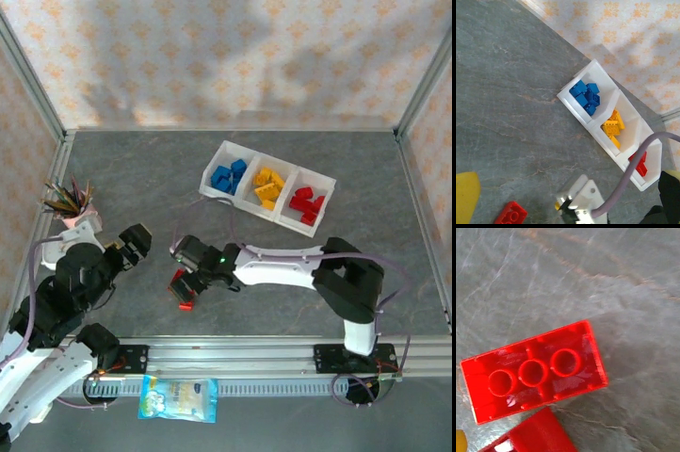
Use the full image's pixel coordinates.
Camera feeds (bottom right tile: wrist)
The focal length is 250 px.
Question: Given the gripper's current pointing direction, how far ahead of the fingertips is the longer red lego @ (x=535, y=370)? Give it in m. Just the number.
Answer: 0.033

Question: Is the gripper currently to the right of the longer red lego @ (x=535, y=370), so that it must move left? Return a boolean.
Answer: True

